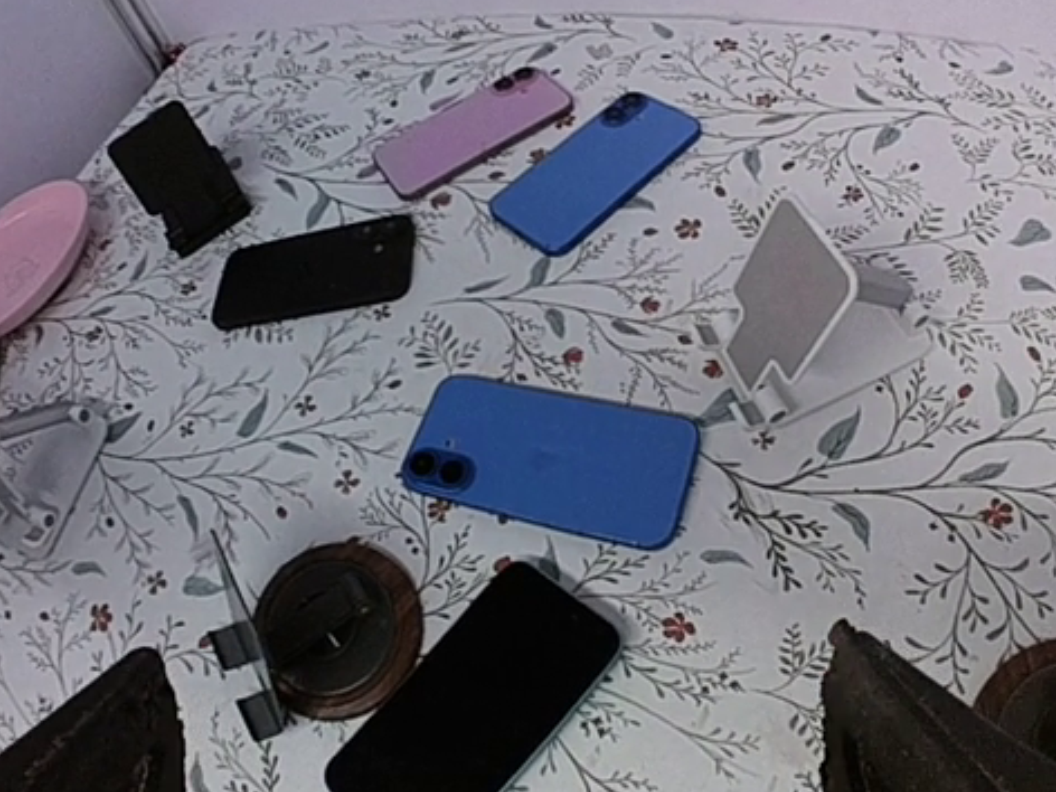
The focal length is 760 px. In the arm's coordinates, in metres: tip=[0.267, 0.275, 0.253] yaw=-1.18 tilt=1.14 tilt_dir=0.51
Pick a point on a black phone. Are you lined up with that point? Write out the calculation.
Black phone: pixel (350, 265)
Spot straight below the gripper: (653, 776)
Offset right in the picture ≈ -0.159 m
Offset up in the picture ≈ 0.318 m
Picture right, in the arm's axes = (cos(yaw), sin(yaw)) = (cos(-1.18), sin(-1.18)) = (0.381, -0.925)
Picture up, in the arm's axes = (-sin(yaw), cos(yaw)) = (0.925, 0.381)
Move = offset right * picture right + offset up * picture up = -0.159 * (0.381, -0.925) + 0.318 * (0.925, 0.381) = (0.234, 0.268) m
Target = tip + move = (0.267, 0.275) + (0.234, 0.268) = (0.501, 0.543) m
Distance to move = sqrt(0.234^2 + 0.268^2) = 0.356 m
Lined up (within 0.02 m)? 0.356 >= 0.02, so no
